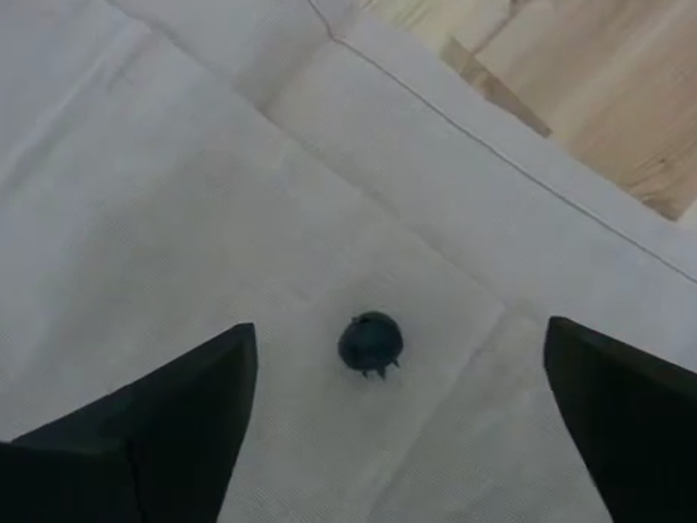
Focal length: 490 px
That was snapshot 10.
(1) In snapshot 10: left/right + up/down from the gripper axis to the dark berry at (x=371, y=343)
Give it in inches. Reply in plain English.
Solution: Shift 0.2 inches to the left and 0.2 inches down.
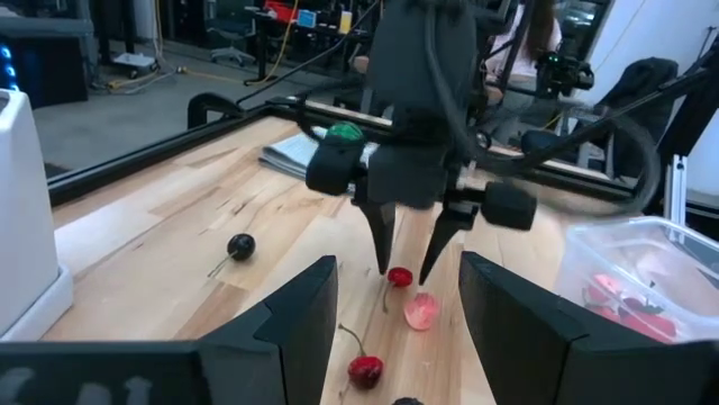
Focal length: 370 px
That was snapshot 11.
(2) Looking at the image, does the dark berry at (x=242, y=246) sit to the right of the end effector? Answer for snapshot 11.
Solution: no
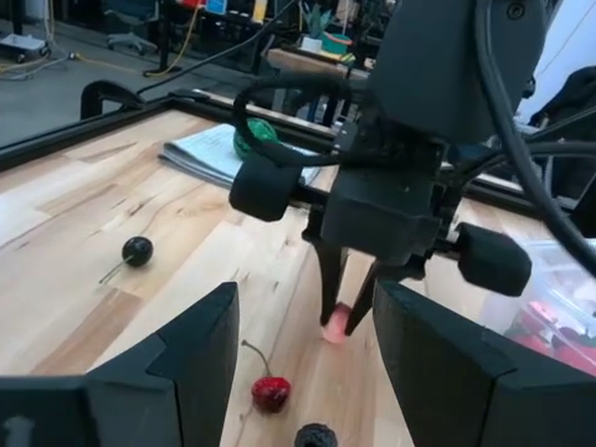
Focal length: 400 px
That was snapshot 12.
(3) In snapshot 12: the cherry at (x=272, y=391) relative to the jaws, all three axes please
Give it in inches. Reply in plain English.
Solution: 0.3 inches to the left, 4.7 inches down and 3.8 inches forward to get there.
